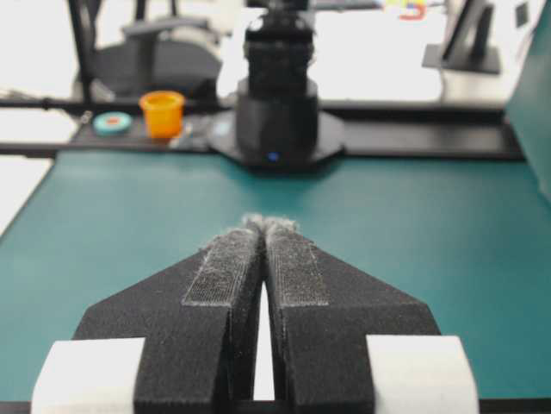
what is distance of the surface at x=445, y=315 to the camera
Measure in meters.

0.546

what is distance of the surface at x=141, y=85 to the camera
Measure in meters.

1.100

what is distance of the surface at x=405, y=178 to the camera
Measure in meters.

0.776

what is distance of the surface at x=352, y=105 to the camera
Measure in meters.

0.926

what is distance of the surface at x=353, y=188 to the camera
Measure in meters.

0.749

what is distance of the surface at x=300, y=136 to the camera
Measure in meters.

0.770

